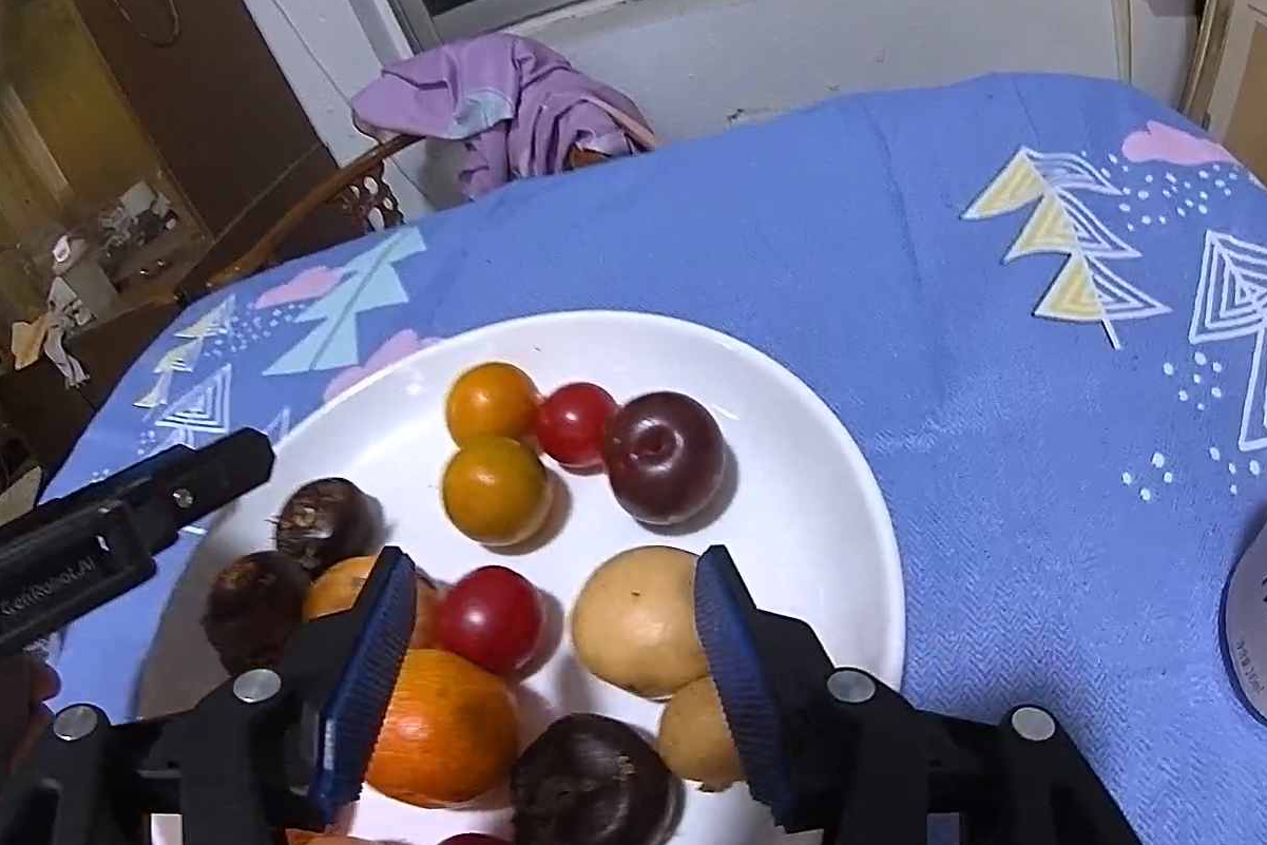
> which is deeper the tan round fruit at (637, 633) or the plum at (664, 459)
Reply in plain English.
Farther: the plum
> How wide should I open the fingers to get around the plum at (664, 459) (centimeters)? Reply in plain English.
Maybe 3.6 cm.
> Between the plate at (827, 438) and the orange at (439, 728), which is nearer the lens? Reply in plain English.
The orange.
